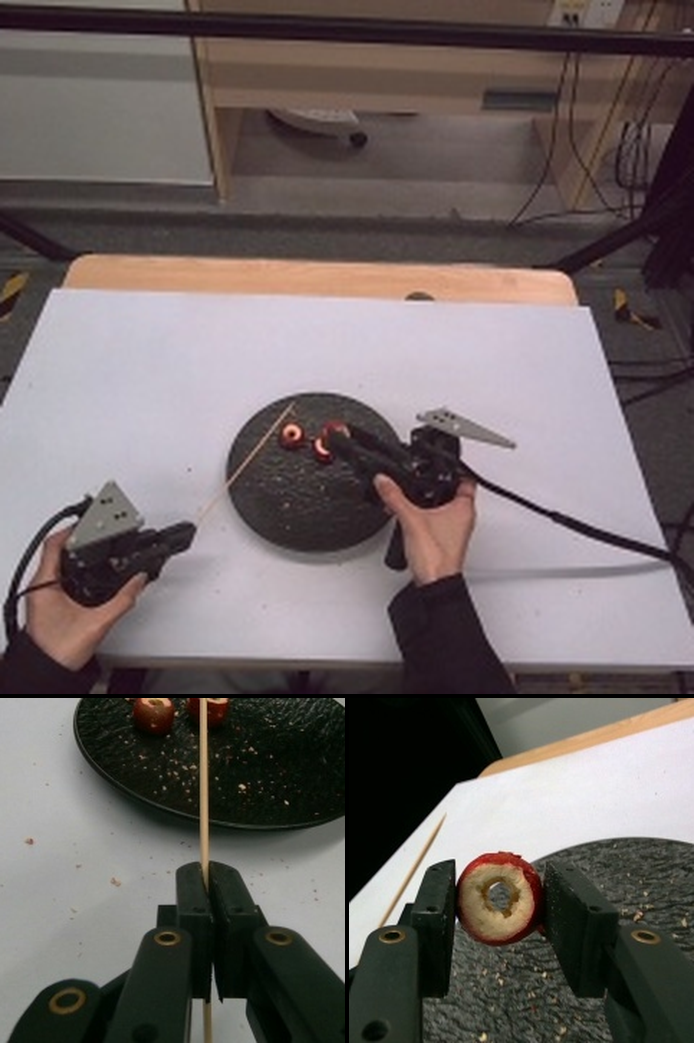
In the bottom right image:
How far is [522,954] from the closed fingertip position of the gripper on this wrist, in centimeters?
10.8

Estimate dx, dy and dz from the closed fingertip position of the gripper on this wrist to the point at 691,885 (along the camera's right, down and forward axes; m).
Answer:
(0.095, 0.001, 0.064)

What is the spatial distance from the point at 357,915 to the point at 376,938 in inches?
16.62

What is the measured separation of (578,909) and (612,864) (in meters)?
0.143

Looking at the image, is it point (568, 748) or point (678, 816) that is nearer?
point (678, 816)

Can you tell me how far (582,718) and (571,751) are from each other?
112.8 cm

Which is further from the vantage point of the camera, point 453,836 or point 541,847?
point 453,836

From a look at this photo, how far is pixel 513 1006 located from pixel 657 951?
0.135 m

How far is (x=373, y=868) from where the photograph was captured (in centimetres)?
118.3

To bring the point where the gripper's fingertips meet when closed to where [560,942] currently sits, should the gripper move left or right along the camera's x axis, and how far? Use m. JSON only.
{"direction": "right", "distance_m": 0.019}

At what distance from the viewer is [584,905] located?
0.079m

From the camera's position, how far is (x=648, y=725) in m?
0.387

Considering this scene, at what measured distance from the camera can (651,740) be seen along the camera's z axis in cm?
33.7

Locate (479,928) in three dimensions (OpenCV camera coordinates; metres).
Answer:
(-0.014, 0.019, 0.099)

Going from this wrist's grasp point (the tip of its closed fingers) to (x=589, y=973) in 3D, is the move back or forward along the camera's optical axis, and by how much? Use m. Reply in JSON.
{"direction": "back", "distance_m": 0.033}

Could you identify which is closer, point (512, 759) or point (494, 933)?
point (494, 933)

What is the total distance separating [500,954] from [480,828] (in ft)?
0.754

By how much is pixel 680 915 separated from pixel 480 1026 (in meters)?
0.125

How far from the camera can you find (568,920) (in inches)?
3.40

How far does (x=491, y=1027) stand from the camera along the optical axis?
7.06 inches

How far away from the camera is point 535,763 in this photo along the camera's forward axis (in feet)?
1.554

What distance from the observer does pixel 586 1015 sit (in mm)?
161

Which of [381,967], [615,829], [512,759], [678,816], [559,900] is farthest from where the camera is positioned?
[512,759]

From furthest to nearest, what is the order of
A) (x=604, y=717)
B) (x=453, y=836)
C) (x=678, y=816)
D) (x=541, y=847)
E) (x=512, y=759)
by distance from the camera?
(x=604, y=717) → (x=512, y=759) → (x=453, y=836) → (x=541, y=847) → (x=678, y=816)

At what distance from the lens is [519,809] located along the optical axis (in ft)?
1.276

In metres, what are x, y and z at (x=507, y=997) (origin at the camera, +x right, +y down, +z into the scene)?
(-0.009, 0.077, 0.189)

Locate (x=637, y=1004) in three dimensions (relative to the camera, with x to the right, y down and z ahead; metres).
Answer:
(0.020, 0.024, 0.059)
